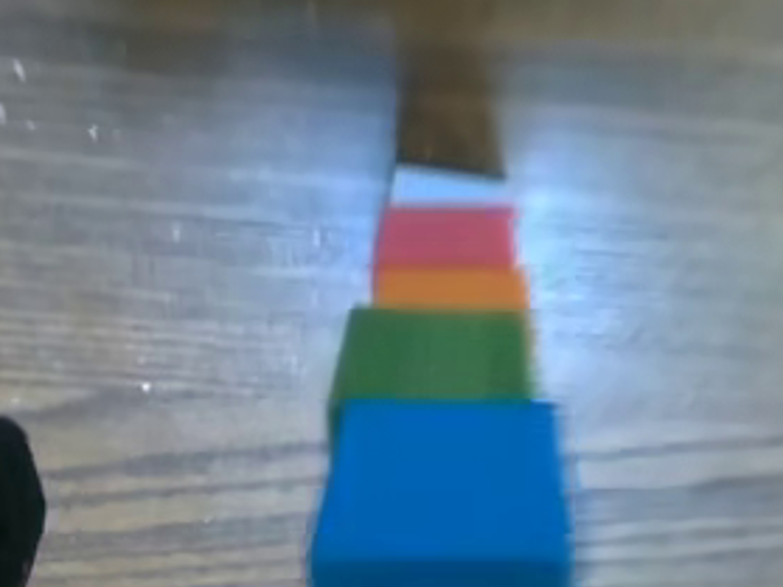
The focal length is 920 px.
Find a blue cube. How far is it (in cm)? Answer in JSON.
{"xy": [444, 532], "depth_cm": 9.5}
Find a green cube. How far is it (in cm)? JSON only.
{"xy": [419, 355], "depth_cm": 12.5}
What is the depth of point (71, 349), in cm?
21.9
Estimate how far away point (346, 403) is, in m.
0.115
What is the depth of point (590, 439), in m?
0.231
